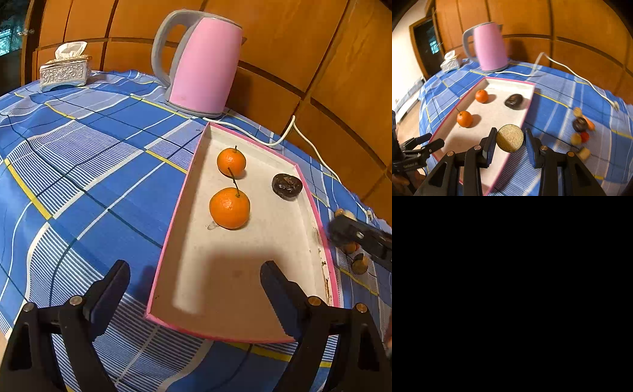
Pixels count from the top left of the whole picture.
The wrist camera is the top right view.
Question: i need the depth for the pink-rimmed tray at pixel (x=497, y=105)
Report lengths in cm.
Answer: The depth is 25.4 cm.

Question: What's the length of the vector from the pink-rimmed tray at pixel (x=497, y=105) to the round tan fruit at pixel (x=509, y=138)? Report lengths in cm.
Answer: roughly 15.6 cm

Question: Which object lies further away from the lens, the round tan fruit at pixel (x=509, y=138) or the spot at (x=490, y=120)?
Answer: the spot at (x=490, y=120)

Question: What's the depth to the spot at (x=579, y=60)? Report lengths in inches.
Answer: Roughly 11.5 in.

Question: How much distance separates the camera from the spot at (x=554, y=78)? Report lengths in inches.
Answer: The spot at (x=554, y=78) sits about 13.1 in away.

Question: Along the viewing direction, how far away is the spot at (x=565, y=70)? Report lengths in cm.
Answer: 36.1 cm, roughly.

